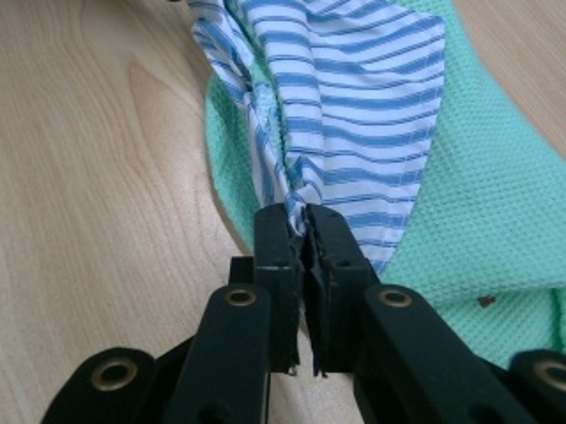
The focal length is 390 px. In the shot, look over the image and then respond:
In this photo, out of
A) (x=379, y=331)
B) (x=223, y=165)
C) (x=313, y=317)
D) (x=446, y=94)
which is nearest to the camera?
(x=379, y=331)

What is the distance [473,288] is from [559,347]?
0.039 metres

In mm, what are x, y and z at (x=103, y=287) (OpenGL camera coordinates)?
(-56, -23, -117)

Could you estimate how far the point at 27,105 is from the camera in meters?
0.135

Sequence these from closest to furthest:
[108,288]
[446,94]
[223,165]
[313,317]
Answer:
[313,317]
[108,288]
[223,165]
[446,94]

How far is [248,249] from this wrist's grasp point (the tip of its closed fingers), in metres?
0.025

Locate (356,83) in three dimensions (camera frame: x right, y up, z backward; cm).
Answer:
(3.0, 5.4, -16.2)

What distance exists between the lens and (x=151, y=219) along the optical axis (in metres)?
0.128

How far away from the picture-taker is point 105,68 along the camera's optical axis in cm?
14.8

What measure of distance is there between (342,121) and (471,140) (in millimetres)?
55

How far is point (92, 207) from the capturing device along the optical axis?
0.126m

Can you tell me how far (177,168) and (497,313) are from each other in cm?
12.5

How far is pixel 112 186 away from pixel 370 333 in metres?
0.102

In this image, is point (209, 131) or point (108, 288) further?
point (209, 131)

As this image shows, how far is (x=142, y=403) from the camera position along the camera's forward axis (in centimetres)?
5.1

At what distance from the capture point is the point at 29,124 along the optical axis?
133mm

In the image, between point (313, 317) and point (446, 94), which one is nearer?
point (313, 317)

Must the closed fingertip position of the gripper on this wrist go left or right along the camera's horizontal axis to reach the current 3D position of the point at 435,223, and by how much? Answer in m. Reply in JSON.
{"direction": "right", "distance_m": 0.049}

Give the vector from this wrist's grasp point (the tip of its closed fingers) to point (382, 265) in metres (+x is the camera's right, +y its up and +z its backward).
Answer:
(0.027, -0.010, -0.004)

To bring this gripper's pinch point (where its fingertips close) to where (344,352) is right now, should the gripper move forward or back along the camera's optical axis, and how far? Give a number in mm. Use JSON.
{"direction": "back", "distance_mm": 36}

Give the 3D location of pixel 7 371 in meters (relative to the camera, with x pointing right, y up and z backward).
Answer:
(-0.077, -0.045, -0.103)

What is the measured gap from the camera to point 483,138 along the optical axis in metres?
0.160

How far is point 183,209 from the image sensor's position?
13.2 centimetres

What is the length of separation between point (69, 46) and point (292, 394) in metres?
0.154

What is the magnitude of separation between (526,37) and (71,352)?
246mm

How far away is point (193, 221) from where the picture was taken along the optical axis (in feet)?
0.429
